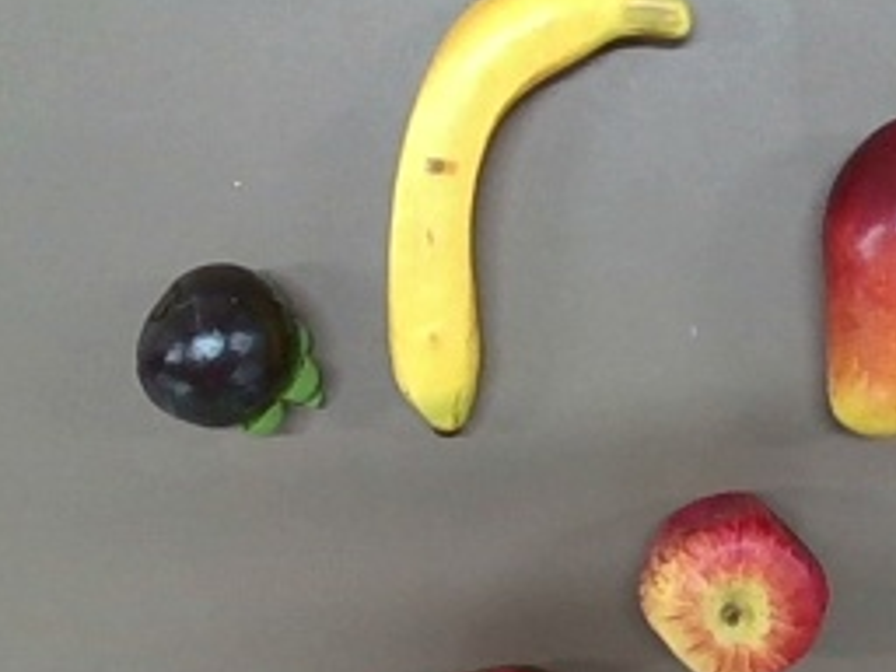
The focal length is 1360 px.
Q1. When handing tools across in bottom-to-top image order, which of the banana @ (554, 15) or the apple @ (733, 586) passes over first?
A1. the apple

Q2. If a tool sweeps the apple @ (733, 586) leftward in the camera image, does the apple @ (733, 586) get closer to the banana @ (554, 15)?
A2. yes

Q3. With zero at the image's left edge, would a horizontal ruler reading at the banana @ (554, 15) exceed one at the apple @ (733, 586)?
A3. no

